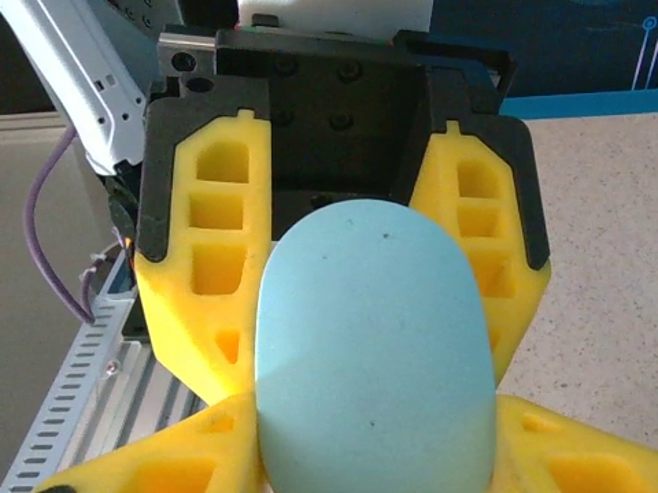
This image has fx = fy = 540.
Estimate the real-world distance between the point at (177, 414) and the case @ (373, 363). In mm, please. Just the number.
413
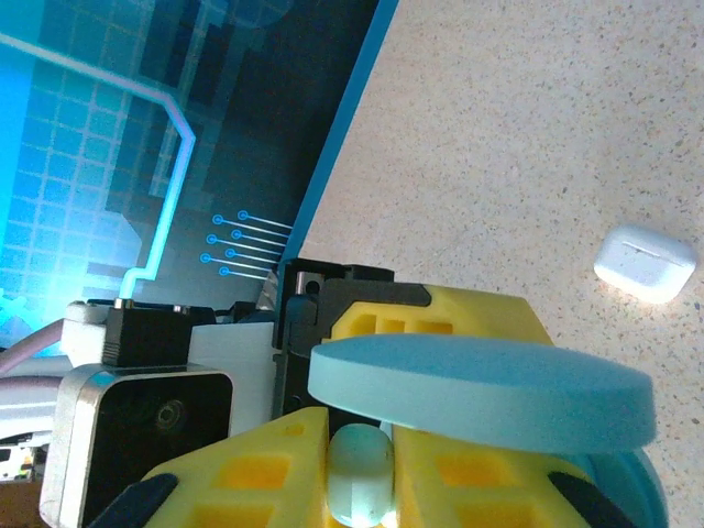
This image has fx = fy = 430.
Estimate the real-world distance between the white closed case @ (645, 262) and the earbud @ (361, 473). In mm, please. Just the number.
293
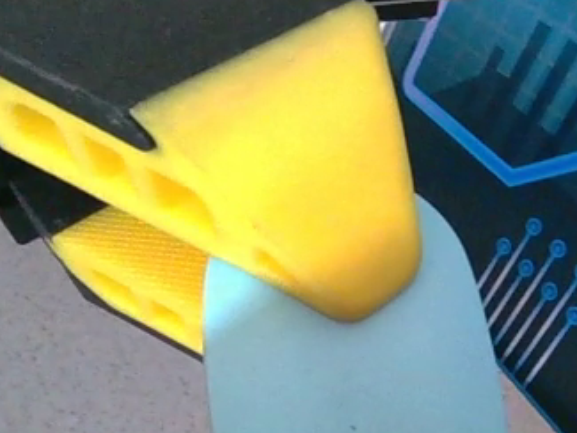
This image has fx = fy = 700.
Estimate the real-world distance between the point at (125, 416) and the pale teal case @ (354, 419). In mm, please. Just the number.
421
